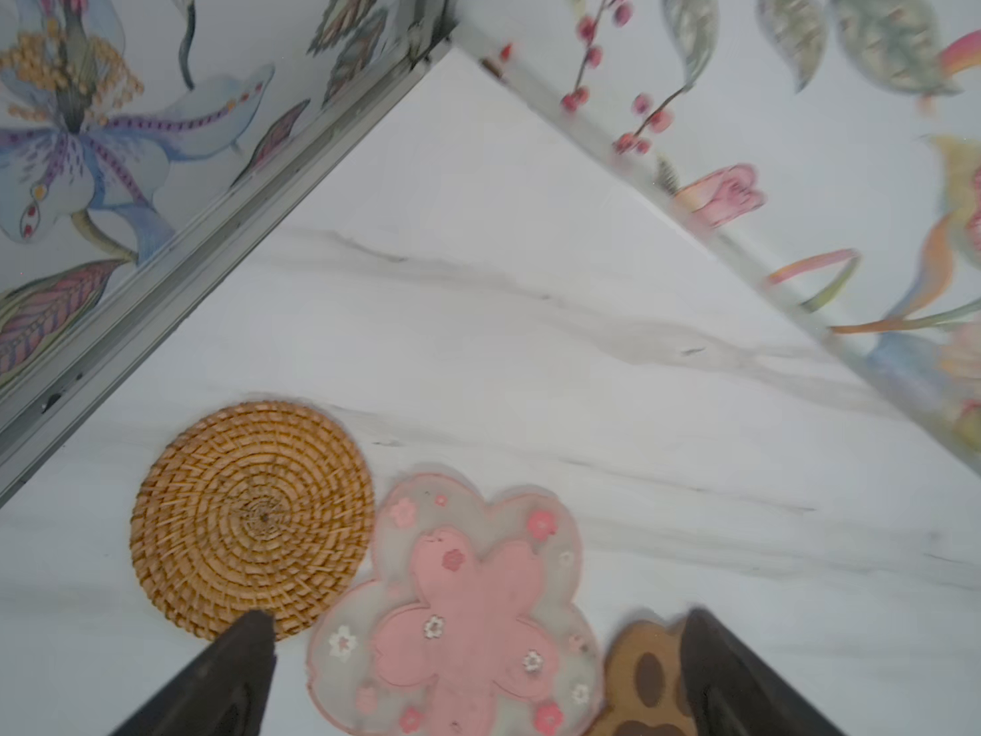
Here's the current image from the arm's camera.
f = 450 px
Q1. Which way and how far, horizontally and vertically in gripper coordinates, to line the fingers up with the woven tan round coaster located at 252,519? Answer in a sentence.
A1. To line the gripper up with the woven tan round coaster located at 252,519 in its own frame, it should move 10.8 centimeters to the left and 6.6 centimeters down.

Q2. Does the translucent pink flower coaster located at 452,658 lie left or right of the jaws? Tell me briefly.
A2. From what I can see, left.

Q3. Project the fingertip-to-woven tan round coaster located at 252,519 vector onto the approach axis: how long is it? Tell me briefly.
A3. Still 10.9 centimeters.

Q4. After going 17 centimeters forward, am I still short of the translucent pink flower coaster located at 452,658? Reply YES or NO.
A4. NO.

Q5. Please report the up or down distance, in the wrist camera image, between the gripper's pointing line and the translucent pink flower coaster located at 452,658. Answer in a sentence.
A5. Offset is 13.3 centimeters down.

